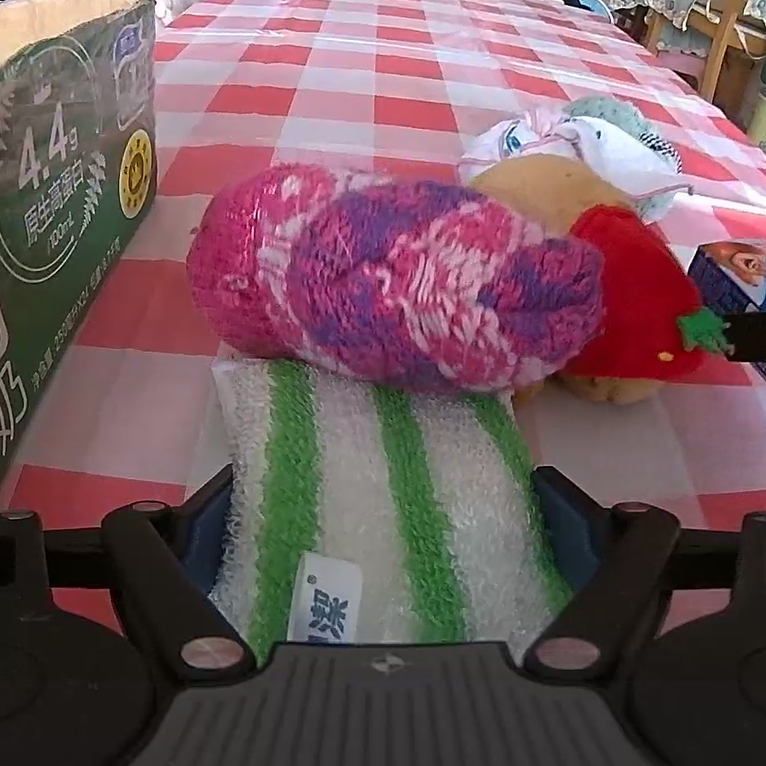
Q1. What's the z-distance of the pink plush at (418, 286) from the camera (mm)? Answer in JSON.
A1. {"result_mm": 146}

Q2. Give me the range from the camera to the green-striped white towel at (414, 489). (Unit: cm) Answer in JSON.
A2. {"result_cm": 13.9}

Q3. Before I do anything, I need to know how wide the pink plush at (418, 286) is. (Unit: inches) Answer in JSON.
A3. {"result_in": 2.1}

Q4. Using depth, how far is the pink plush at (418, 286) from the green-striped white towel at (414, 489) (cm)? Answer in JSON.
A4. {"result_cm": 4.8}

